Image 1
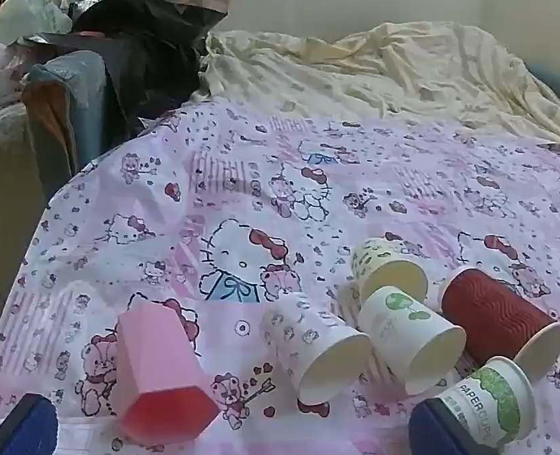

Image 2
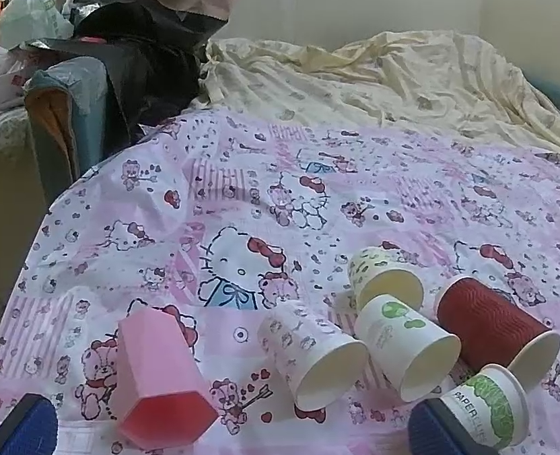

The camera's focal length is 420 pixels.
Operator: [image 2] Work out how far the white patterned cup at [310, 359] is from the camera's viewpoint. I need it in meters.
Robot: Estimated at 0.280m.
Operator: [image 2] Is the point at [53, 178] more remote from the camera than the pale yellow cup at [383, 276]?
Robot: yes
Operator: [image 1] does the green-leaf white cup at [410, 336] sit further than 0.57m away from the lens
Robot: no
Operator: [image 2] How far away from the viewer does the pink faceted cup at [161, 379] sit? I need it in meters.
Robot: Roughly 0.241m from the viewpoint.
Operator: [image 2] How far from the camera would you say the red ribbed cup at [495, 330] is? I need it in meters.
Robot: Somewhere near 0.334m.
